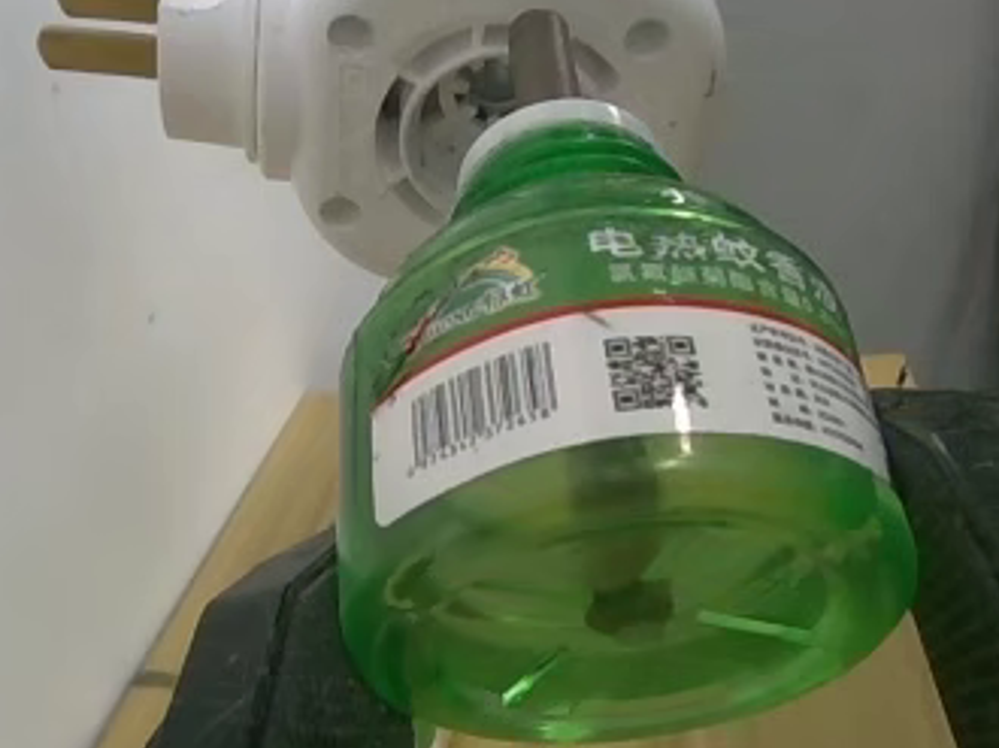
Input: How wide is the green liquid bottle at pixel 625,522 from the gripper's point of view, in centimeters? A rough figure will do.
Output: 4
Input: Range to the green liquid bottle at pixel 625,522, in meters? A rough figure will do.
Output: 0.07
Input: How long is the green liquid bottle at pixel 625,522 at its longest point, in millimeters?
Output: 53
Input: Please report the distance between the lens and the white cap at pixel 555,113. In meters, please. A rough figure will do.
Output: 0.11
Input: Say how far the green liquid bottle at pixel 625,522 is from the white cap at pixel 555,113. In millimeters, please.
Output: 47
